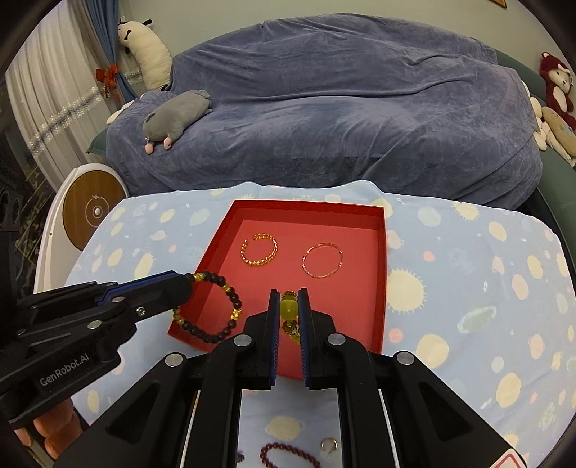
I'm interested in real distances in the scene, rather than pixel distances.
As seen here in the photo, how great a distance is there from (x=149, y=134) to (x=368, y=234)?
1.101 metres

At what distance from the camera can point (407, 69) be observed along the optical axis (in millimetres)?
734

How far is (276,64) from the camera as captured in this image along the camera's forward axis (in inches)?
34.75

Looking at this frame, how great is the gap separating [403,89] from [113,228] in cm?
128.6

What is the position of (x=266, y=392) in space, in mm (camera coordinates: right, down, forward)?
(-26, 175, 218)

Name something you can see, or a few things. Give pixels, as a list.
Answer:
- yellow bead bracelet (289, 310)

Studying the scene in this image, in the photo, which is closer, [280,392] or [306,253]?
[280,392]

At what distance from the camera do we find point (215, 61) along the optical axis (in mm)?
968

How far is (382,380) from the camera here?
62 mm

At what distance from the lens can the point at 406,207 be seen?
35.4 cm

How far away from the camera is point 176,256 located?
1.235 ft

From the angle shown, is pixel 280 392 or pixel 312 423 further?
pixel 280 392

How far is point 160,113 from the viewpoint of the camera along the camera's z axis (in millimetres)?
822

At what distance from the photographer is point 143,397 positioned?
0.045 metres

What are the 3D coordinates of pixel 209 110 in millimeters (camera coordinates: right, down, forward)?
(-461, -762, 1069)

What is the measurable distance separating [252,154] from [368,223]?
0.628m

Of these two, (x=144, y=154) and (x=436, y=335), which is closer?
(x=436, y=335)

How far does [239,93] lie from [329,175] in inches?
30.21
